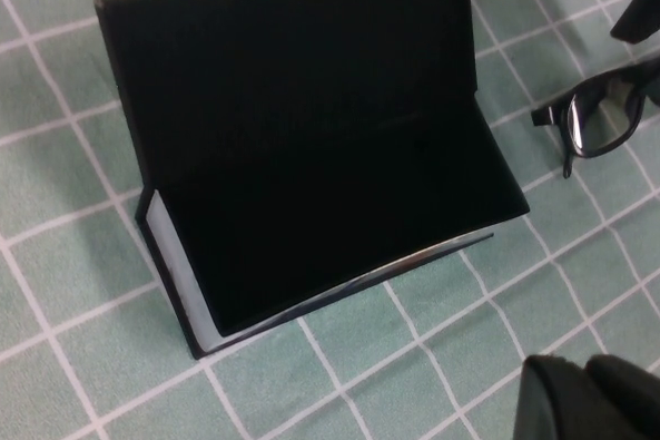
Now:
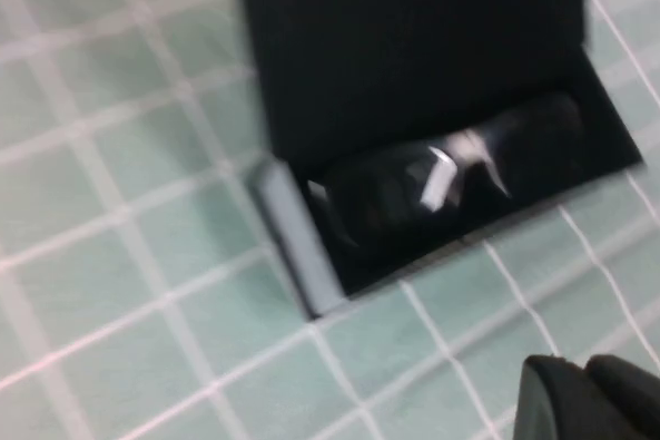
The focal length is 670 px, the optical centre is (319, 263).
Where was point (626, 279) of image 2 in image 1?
[520, 319]
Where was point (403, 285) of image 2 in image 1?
[298, 322]
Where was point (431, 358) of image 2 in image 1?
[325, 395]
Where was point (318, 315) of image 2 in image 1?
[208, 352]
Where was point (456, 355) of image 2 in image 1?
[351, 394]
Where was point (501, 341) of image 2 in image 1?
[396, 379]
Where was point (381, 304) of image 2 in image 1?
[276, 341]
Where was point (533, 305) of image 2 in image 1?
[429, 345]
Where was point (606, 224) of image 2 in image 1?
[501, 266]
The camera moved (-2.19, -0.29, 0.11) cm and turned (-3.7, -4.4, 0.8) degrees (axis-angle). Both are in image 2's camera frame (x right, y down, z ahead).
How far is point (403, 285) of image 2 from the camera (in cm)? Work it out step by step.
Same point in image 1: (298, 322)
Lens distortion: small
With the camera's turn undone = (298, 322) rotated by (3.7, 4.4, -0.8) degrees = (350, 279)
Disparity in x = 350 − 403 = -53 px
Pixels from centre = 350 − 319 = 31 px
Depth = (focal length × move right − pixels from centre × move ahead) / disparity = (670 × (-2.19) − 31 × 0.11) / (-53) = (-1467.3 − 3.41) / (-53) = -1470.71 / (-53) = 27.7 cm
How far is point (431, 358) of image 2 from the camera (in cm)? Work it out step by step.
Same point in image 1: (325, 395)
Lens distortion: small
With the camera's turn undone = (325, 395) rotated by (3.7, 4.4, -0.8) degrees = (378, 350)
Disparity in x = 378 − 431 = -53 px
Pixels from centre = 378 − 319 = 59 px
Depth = (focal length × move right − pixels from centre × move ahead) / disparity = (670 × (-2.19) − 59 × 0.11) / (-53) = (-1467.3 − 6.49) / (-53) = -1473.79 / (-53) = 27.8 cm
